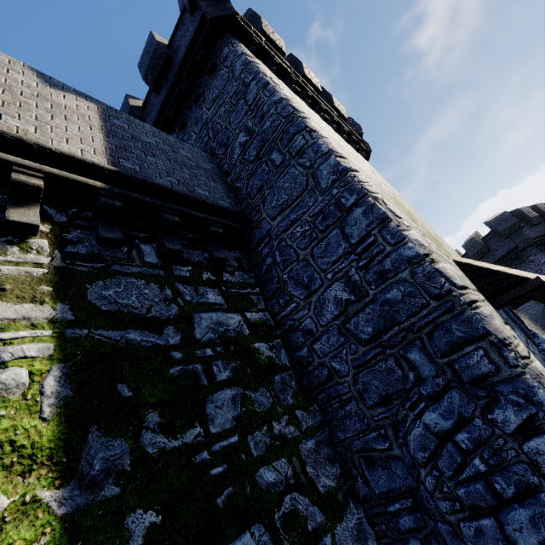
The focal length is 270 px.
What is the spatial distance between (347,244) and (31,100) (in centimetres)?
570

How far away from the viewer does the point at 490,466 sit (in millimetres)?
2986

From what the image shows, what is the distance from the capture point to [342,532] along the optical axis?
3615 millimetres

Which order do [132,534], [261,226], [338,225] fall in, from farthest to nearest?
[261,226]
[338,225]
[132,534]

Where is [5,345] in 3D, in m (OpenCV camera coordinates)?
(-2.59, 0.71, 2.64)

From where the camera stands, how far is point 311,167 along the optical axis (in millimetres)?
5473

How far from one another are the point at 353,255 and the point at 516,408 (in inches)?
109

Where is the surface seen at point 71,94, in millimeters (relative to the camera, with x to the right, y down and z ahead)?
(-3860, -3403, 5223)

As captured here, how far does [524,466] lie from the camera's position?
2.83 metres

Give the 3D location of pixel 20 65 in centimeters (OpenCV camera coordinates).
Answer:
(-444, -366, 481)

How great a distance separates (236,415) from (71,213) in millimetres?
3832

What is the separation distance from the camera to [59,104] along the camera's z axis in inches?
189

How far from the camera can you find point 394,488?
384 cm

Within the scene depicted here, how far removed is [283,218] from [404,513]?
5164 mm

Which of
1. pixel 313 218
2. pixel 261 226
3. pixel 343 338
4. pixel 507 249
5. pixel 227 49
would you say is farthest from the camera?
pixel 507 249

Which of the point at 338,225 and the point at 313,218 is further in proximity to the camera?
the point at 313,218

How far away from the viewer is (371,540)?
3.81 metres

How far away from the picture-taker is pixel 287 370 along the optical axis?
4.91 meters

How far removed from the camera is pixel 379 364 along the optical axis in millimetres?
4164

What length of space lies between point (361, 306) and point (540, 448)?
245 cm

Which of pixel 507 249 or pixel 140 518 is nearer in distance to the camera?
pixel 140 518

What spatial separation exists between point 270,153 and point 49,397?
5828 mm
